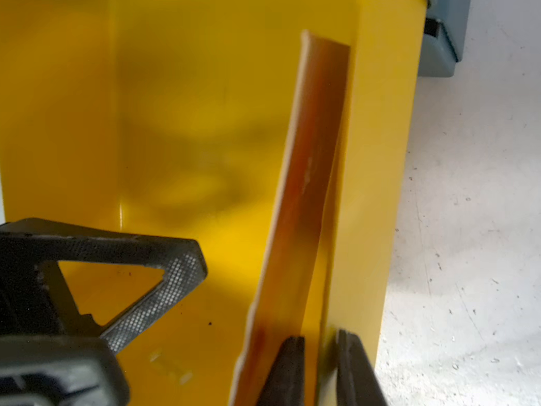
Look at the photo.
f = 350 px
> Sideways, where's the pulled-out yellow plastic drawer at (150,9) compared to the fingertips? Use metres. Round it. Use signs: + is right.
-0.09
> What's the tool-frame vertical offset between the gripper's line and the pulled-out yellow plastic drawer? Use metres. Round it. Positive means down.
-0.07
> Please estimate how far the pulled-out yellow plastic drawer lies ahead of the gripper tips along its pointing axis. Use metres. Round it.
0.13
